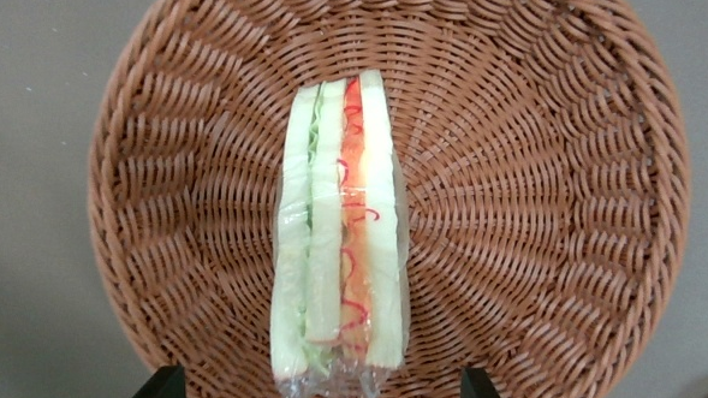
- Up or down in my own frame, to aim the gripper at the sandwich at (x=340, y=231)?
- The gripper should go up.
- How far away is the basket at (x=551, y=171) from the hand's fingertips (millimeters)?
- I'd put it at 173 mm.
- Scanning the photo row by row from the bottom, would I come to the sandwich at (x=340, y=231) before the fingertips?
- No.
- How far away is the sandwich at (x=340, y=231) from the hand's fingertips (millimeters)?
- I'd put it at 52 mm.
